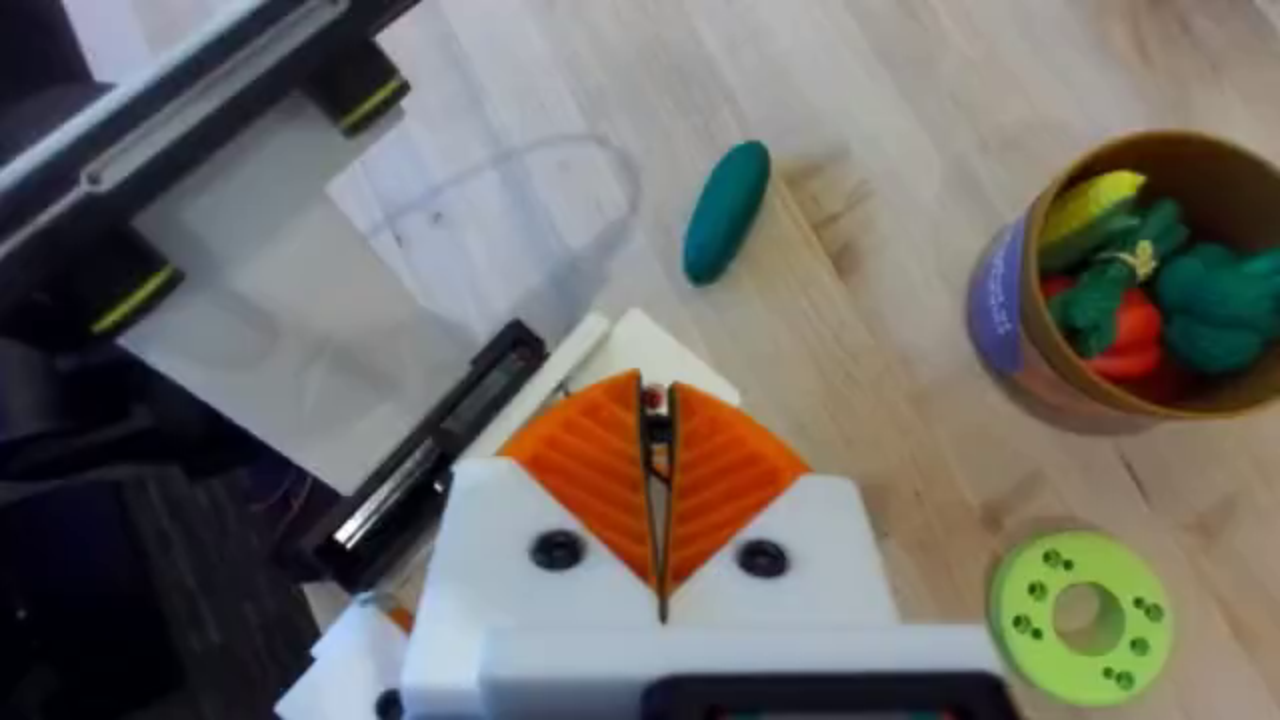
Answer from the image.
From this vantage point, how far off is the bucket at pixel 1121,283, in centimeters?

around 35.2 centimeters

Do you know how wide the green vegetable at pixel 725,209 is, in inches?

around 1.3 inches

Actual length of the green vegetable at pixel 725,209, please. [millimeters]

around 92 millimeters

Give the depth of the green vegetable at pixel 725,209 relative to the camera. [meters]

around 0.414 meters

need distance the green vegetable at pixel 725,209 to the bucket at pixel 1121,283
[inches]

around 7.9 inches

